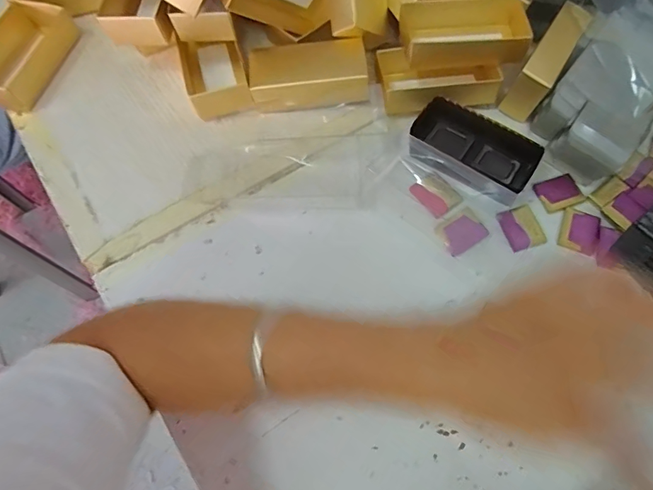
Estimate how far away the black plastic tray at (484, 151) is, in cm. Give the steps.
Opposite edges: (415, 118), (531, 177)
Actual span ≈ 12.1 cm
Span in the image = √((531 - 415)² + (177 - 118)²) = 130 px
Focal length ≈ 440 px
Distance = focal length · actual span / span in the image = 440 · 12.1 / 130 = 41.0 cm
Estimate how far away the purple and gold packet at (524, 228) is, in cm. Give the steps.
Opposite edges: (512, 208), (530, 247)
Actual span ≈ 3.9 cm
Span in the image = √((530 - 512)² + (247 - 208)²) = 43 px
Distance = focal length · actual span / span in the image = 440 · 3.9 / 43 = 39.9 cm
